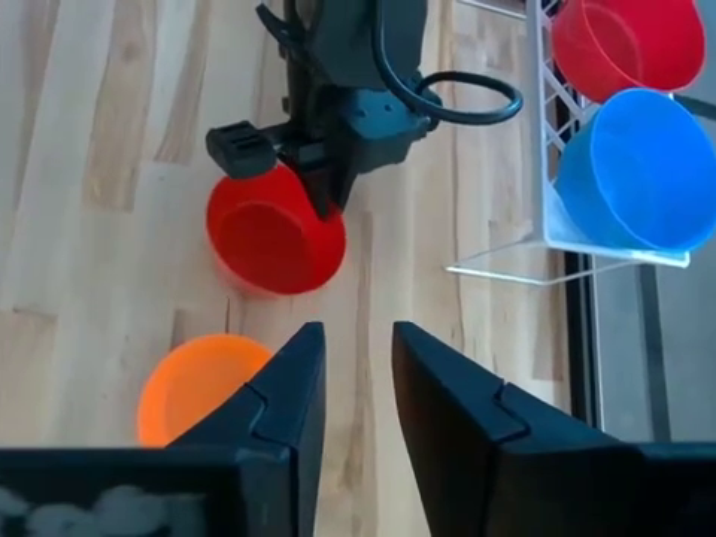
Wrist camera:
Between point 152,328 and point 267,97, the nearer to the camera turns out to be point 152,328.
Comparing how far point 106,297 and point 607,209 are from the camera, the farther is point 106,297.
Relative to the camera, point 706,66 sits at a depth of 84.9 inches.
Between point 622,90 and point 93,46, the one closer to the camera is point 622,90.
The distance separating point 607,209 and point 622,90 is roughly 3.5 inches.
